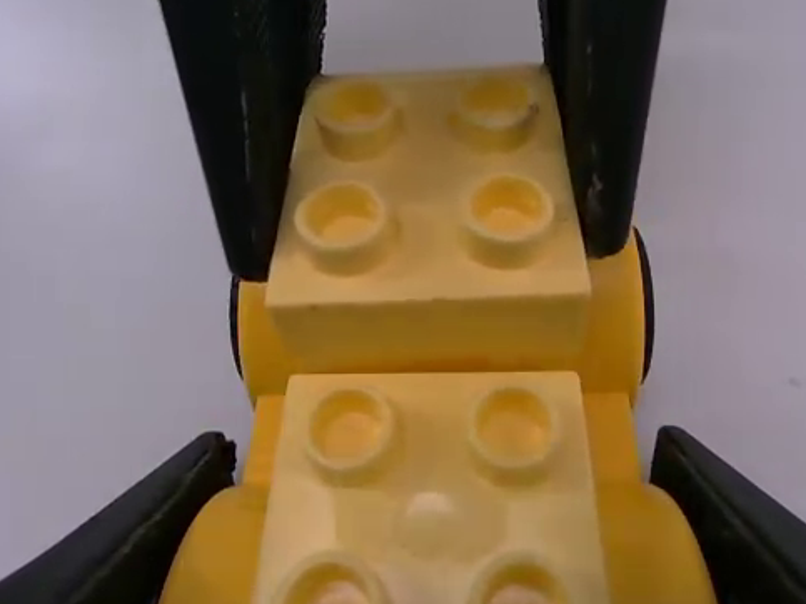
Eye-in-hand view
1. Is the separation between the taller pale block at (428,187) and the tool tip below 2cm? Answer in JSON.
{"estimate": false}
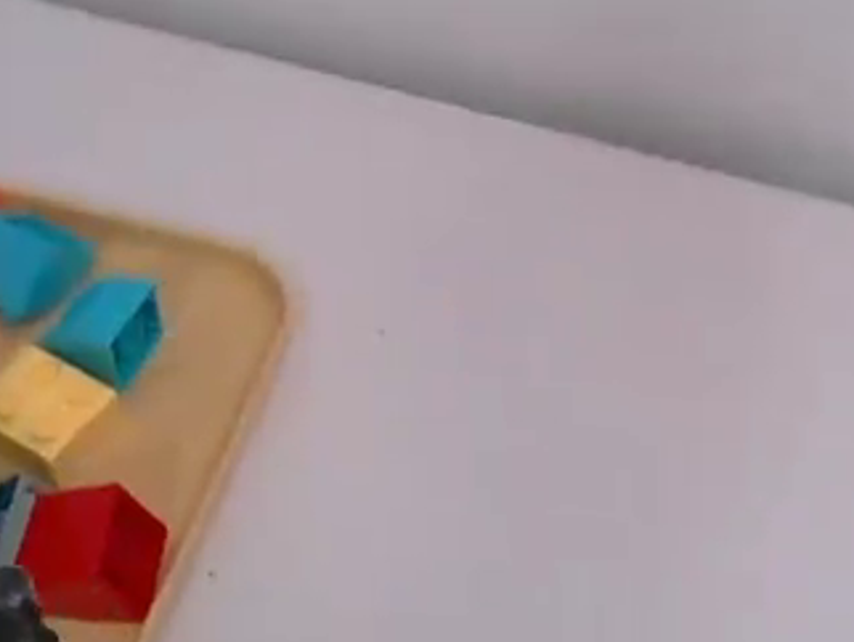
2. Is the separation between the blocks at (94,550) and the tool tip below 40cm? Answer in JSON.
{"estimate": true}
